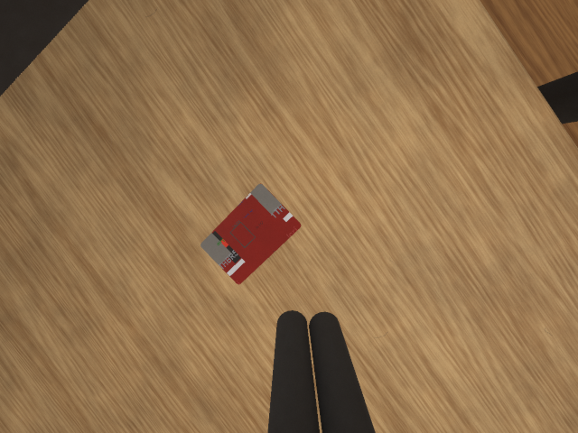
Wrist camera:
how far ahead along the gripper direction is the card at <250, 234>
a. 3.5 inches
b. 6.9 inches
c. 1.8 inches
b

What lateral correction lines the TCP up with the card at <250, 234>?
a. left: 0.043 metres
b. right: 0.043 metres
a

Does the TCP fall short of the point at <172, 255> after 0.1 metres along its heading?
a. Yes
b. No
a

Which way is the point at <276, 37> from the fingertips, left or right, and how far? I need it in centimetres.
left: 1.8 centimetres

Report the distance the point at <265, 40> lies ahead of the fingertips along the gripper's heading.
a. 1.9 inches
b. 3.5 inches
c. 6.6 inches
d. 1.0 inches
c

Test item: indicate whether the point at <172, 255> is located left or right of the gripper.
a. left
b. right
a

